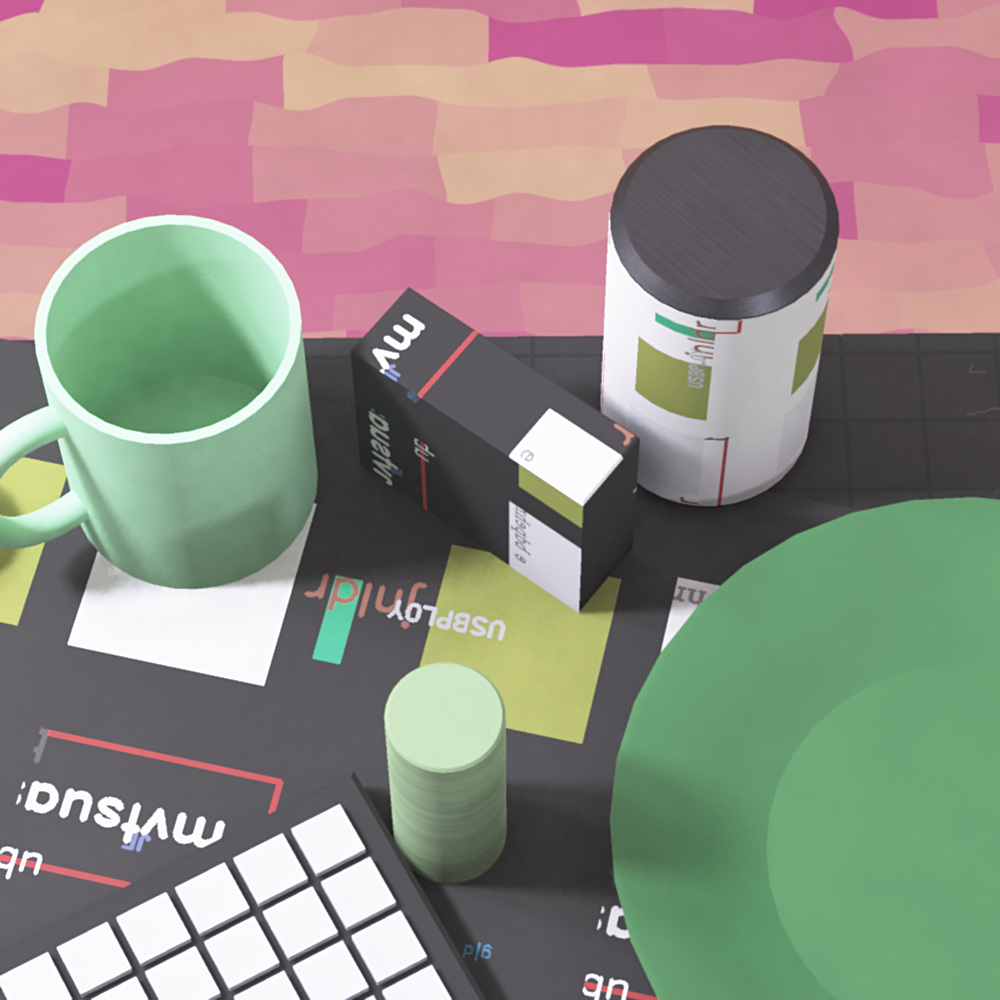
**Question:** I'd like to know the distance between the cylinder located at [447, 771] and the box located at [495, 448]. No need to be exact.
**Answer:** 11 cm

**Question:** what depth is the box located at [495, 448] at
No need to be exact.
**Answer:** 98 cm

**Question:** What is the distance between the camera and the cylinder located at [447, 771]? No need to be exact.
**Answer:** 92 cm

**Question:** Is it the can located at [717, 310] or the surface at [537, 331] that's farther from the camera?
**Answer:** the surface at [537, 331]

